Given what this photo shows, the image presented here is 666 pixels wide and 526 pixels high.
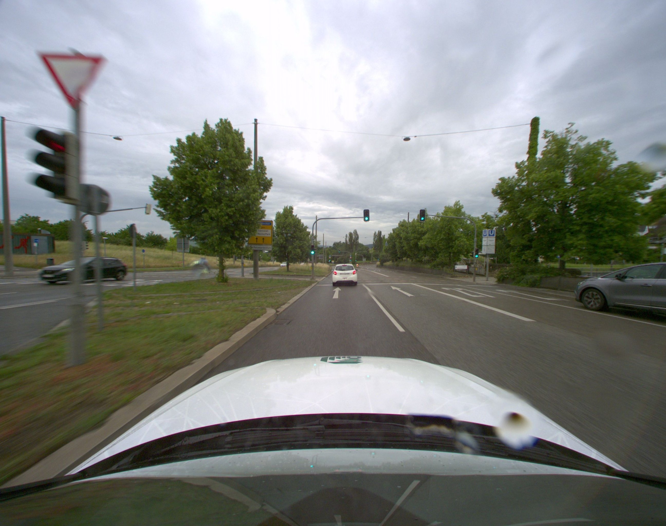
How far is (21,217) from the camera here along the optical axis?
77078mm

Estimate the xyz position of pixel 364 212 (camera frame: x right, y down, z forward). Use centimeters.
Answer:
(238, -429, 2204)

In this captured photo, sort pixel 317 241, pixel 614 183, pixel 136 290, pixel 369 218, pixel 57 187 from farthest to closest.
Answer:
pixel 317 241 > pixel 369 218 > pixel 614 183 > pixel 136 290 > pixel 57 187

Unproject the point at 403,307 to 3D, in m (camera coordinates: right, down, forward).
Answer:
(2.13, 1.47, 8.11)

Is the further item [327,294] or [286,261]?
[286,261]

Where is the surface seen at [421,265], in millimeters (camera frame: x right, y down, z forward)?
(13347, 701, 39526)

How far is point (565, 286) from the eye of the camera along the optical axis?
13.3 metres

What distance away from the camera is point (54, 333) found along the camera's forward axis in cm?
464

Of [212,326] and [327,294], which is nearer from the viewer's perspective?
[212,326]

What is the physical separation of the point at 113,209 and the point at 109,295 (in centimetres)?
1908

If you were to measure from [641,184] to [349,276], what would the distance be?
15.3 metres

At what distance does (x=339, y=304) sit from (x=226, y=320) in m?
3.95

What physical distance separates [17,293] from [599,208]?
27300mm

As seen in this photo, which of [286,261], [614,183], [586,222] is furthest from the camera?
[286,261]

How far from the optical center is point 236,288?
12832mm

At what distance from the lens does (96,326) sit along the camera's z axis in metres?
5.30

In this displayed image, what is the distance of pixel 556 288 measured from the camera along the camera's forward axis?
13.9 meters

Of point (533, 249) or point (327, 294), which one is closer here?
point (327, 294)

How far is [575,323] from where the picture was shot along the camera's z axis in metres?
5.94

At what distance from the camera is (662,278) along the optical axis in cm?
655

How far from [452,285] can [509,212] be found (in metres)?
6.03

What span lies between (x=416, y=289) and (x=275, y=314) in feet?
27.2

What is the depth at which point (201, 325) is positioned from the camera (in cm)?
553
